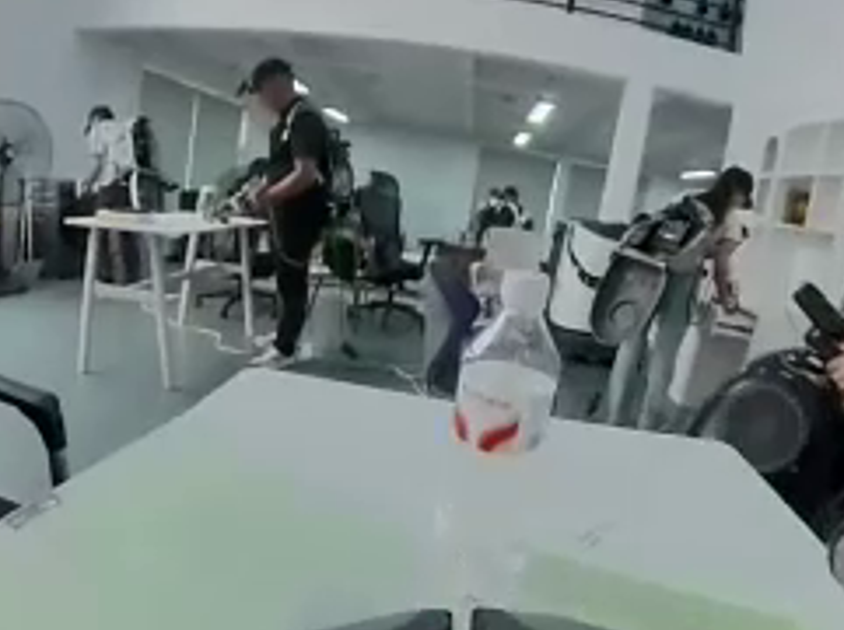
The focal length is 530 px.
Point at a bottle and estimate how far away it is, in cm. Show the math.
Position in the image: (506, 393)
Edge pixels: (496, 452), (526, 272)
Size in pixels = √((526 − 496)² + (452 − 272)²) = 182 px
Real size ≈ 12.6 cm
Depth = focal length × real size / size in pixels = 530 × 12.6 / 182 = 36.7 cm
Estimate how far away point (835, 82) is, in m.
3.120
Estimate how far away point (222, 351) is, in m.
3.181
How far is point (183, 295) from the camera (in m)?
3.381
